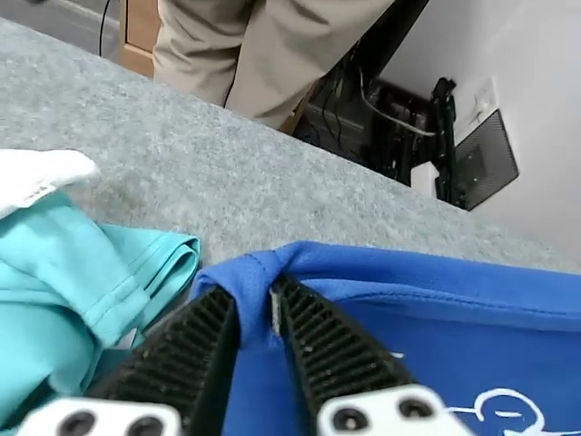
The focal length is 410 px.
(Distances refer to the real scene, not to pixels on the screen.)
The vector from the spot at <473, 94> to the spot at <152, 161> has a length of 98 cm.
The depth of the spot at <473, 94> is 106 cm.
The distance of the spot at <441, 420> from the spot at <211, 405> is about 5 cm.
The distance between the camera and the spot at <211, 405> comes out to 9 cm.
Seen from the camera, the spot at <149, 359> lies at a depth of 9 cm.
